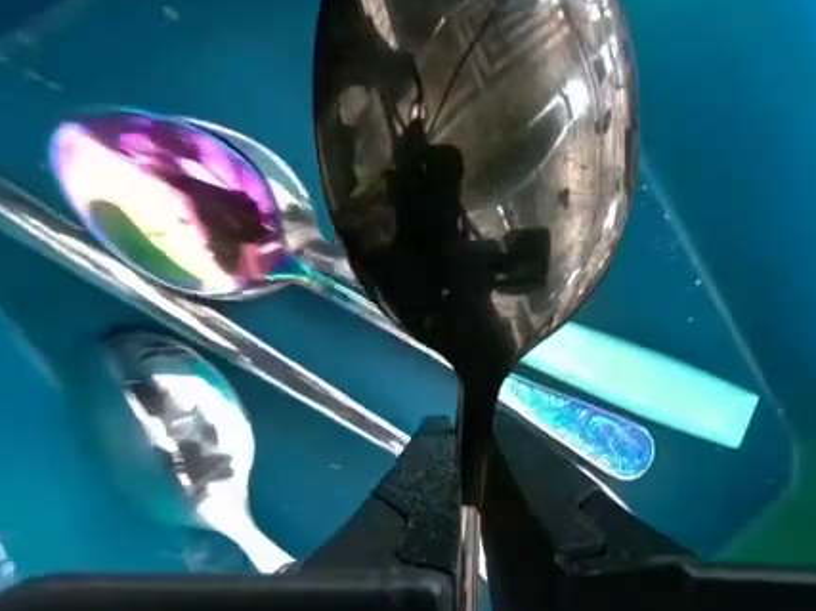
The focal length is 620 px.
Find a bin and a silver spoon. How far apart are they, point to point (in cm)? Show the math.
Bin: at (740, 209), depth ≈ 17.4 cm
Silver spoon: at (176, 440), depth ≈ 15.1 cm
Gap across the image ≈ 16.2 cm
Depth gap = 17.4 - 15.1 = 2.3 cm
Distance = √(gap across the image² + depth gap²) = √(16.2² + 2.3²) = 16.4 cm
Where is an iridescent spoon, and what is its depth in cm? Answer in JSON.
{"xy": [176, 199], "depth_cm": 13.2}
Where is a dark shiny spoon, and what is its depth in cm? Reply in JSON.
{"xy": [474, 153], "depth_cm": 8.3}
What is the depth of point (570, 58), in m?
0.081
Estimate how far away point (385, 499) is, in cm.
7.3
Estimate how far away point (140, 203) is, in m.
0.130
